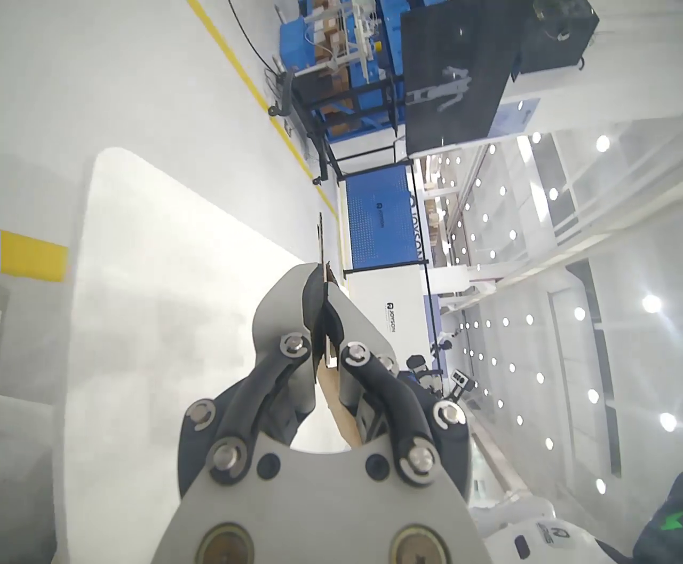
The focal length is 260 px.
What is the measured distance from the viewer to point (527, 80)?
7.421 ft

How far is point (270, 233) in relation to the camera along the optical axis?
1.798 meters

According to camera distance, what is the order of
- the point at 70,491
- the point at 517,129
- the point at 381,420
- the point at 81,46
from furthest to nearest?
1. the point at 517,129
2. the point at 81,46
3. the point at 70,491
4. the point at 381,420

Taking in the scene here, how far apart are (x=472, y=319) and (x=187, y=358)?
26.726 feet

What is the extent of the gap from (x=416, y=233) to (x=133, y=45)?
3.409 m

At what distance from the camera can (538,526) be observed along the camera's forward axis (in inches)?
18.52

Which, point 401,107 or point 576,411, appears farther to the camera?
point 576,411

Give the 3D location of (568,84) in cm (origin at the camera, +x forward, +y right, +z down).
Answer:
(223.5, 237.9, -199.4)

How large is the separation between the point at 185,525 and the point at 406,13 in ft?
7.973

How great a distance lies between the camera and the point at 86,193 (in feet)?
0.637

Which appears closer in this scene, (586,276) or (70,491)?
(70,491)

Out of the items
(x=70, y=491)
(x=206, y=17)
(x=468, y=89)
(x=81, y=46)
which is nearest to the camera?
(x=70, y=491)

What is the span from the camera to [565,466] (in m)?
4.621

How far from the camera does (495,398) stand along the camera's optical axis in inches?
262.61

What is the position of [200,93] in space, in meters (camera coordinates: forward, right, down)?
(1.227, -0.634, -0.975)

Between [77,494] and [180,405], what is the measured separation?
0.346 ft

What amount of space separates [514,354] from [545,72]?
5734 millimetres

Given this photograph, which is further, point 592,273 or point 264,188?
point 592,273

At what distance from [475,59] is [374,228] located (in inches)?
88.93

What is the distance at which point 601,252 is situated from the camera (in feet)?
11.640

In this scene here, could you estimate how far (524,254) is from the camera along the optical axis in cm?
480.9

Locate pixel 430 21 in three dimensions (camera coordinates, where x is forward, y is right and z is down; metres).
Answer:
(1.569, 0.694, -1.776)

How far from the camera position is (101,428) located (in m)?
0.185
